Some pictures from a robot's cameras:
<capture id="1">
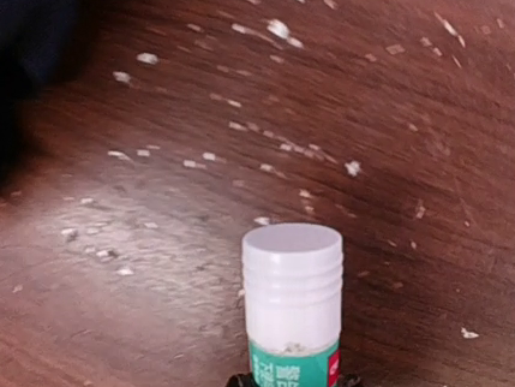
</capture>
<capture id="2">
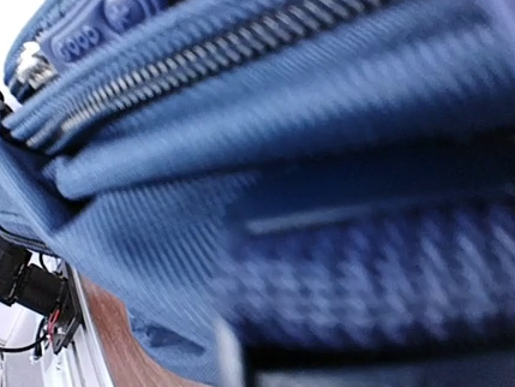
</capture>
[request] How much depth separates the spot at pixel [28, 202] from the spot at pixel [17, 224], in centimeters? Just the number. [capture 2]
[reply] 4.0
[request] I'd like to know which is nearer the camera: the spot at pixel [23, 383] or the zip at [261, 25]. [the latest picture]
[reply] zip at [261, 25]
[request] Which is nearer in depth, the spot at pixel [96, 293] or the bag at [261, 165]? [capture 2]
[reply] bag at [261, 165]
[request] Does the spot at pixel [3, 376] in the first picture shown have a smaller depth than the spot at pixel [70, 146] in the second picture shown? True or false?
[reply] False
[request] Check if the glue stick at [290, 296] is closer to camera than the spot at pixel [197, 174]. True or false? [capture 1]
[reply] True
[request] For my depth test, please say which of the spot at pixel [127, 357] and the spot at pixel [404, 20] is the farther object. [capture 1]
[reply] spot at pixel [127, 357]
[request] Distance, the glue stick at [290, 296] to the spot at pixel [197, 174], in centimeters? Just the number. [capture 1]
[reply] 5.4
